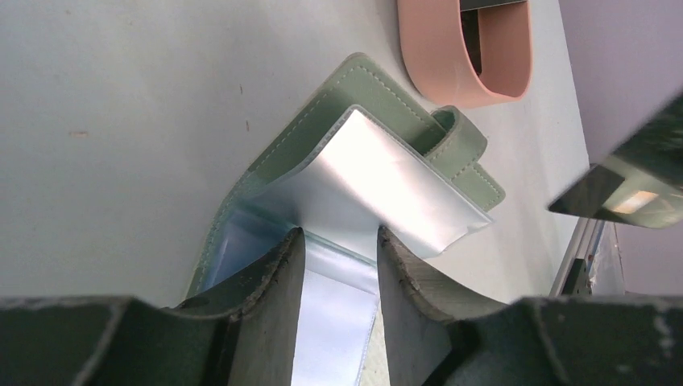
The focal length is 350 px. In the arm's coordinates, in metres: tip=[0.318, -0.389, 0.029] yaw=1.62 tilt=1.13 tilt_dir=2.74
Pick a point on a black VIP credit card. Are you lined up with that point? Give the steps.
Black VIP credit card: at (627, 192)
Spot straight below the gripper: (339, 235)
Gap right in the picture ≈ 0.041 m
Gap up in the picture ≈ 0.016 m
Picture right, in the arm's axes = (cos(yaw), sin(yaw)) = (cos(1.62), sin(1.62)) = (-0.049, 0.999)
Picture up, in the arm's axes = (-sin(yaw), cos(yaw)) = (-0.999, -0.049)
Move = gap right × picture right + gap up × picture up = 0.041 × (-0.049, 0.999) + 0.016 × (-0.999, -0.049) = (-0.018, 0.040) m
Goal = tip + move = (0.318, -0.389) + (-0.018, 0.040) = (0.300, -0.349) m
Length of the move = √((-0.018)² + 0.040²) = 0.044 m
Lined up (within 0.02 m)? 0.044 ≥ 0.02, so no
